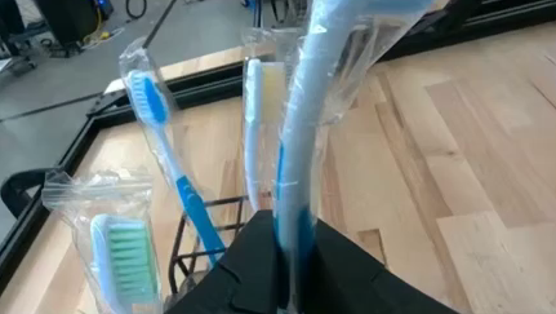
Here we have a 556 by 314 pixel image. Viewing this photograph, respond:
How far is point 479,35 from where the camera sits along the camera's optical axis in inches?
21.74

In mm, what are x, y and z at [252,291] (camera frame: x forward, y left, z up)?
(66, 4, -21)

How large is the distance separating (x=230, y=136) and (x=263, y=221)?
1.448 feet

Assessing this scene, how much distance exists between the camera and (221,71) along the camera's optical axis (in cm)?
62.9

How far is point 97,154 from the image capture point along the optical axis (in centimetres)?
56.1

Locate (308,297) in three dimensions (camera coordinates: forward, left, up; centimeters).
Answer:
(8.9, -0.6, -3.0)

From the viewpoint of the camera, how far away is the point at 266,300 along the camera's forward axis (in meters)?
0.064

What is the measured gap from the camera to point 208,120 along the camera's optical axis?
1.889 feet

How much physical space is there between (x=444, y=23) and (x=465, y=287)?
0.372 metres

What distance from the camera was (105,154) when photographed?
0.555 meters

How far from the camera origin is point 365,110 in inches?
19.77

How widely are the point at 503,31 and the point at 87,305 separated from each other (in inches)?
22.79

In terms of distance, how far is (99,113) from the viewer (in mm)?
618

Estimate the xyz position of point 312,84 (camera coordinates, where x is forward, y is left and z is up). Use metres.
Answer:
(0.080, -0.006, 0.014)

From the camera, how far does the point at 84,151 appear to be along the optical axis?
0.567 metres
